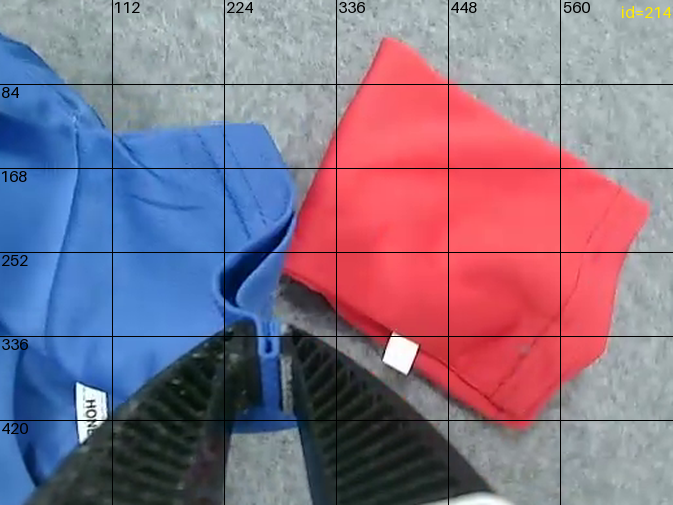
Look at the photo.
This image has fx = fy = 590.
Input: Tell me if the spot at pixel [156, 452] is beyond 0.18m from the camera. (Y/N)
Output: N
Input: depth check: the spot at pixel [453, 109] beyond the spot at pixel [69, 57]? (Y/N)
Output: Y
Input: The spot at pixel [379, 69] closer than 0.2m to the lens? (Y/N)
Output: N
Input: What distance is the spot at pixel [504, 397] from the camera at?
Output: 0.28m
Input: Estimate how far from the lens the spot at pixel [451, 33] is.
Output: 0.33m
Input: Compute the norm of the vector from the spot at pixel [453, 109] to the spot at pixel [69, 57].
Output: 0.18m
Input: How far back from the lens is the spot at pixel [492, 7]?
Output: 0.34m
